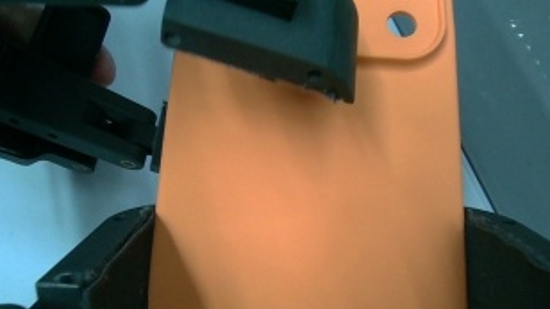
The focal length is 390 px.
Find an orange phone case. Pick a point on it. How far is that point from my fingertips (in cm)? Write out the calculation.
Where the fingertips would meet: pixel (297, 220), depth ≈ 11.2 cm
Orange phone case: pixel (308, 308), depth ≈ 7.9 cm
Ahead = object depth - fingertip depth = 7.9 - 11.2 = -3.3 cm
Right of the fingertips ≈ -0.1 cm
Down from the fingertips ≈ 1.6 cm
Total distance = sqrt(ahead^2 + right^2 + down^2) = sqrt((-3.3)^2 + (-0.1)^2 + 1.6^2) = 3.7 cm
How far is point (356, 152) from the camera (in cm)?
8.4
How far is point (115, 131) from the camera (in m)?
0.119
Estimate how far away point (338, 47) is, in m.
0.073
